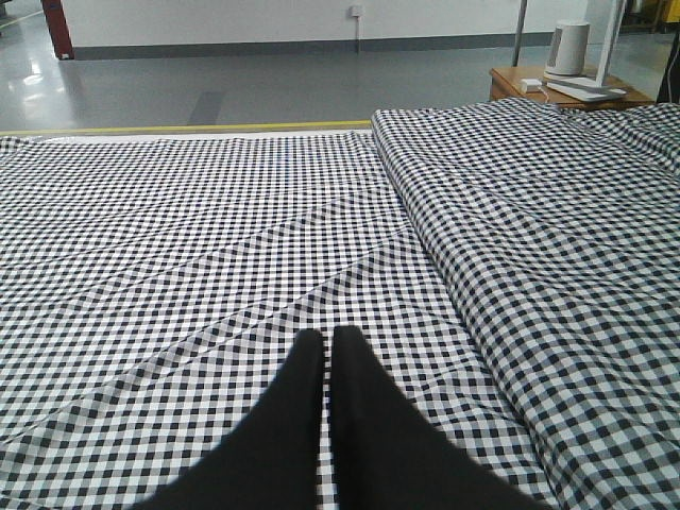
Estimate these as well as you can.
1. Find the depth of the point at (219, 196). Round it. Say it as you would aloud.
one hundred seventeen centimetres
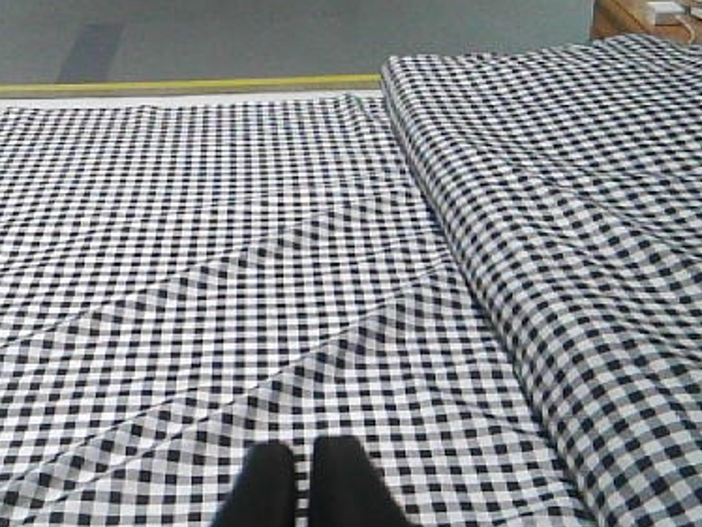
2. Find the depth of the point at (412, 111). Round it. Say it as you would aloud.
one hundred twenty-seven centimetres
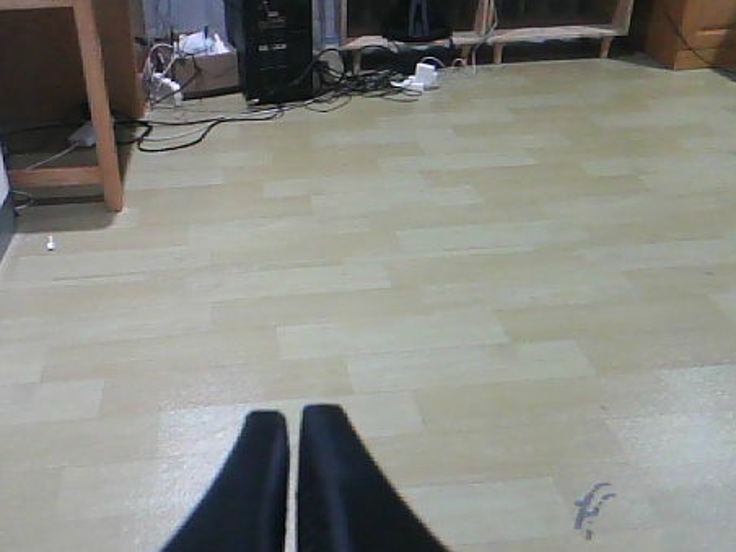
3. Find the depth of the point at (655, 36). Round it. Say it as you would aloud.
three hundred forty centimetres
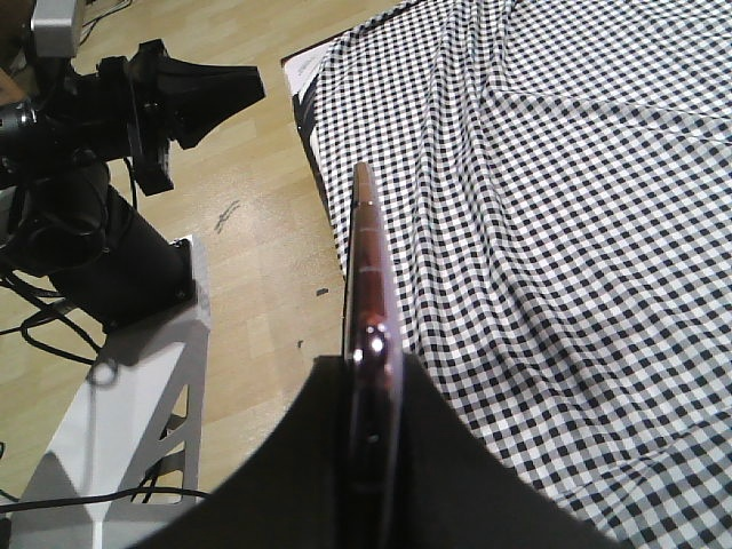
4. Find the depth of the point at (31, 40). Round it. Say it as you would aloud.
thirty-three centimetres
